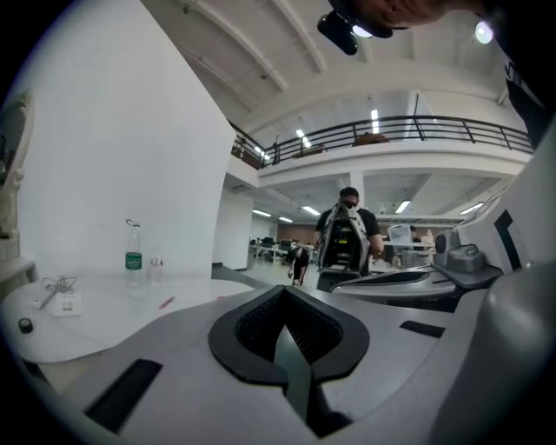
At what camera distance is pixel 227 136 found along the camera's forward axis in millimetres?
1026

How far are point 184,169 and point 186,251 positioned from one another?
0.528m

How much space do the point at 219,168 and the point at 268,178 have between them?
260.9cm

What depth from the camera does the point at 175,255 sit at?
655 mm

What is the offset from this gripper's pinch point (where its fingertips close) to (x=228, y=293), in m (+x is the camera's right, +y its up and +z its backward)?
(-0.282, -0.323, -0.520)

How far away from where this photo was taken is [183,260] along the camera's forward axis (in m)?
0.709

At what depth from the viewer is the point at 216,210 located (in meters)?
0.991

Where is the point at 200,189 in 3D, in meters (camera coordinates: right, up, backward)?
(-0.565, 0.244, -0.831)

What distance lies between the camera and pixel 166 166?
58.7 cm

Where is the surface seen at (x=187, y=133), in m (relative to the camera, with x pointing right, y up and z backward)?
(-0.625, 0.608, -0.672)

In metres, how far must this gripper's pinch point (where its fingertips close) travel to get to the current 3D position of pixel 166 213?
0.836

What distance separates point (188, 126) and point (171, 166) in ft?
1.090

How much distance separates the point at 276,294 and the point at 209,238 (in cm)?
99.3

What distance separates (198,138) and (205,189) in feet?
1.246

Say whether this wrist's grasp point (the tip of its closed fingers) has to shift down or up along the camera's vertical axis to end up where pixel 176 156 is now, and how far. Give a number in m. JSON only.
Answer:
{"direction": "up", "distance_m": 0.473}

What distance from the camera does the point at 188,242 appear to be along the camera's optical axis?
29.69 inches

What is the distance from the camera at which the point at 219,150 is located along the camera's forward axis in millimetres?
961

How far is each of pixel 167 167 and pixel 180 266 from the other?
1.982 feet

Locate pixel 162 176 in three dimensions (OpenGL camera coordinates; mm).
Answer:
(-666, 270, -576)

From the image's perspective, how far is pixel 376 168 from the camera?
6.461ft

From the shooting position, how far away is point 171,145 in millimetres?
591
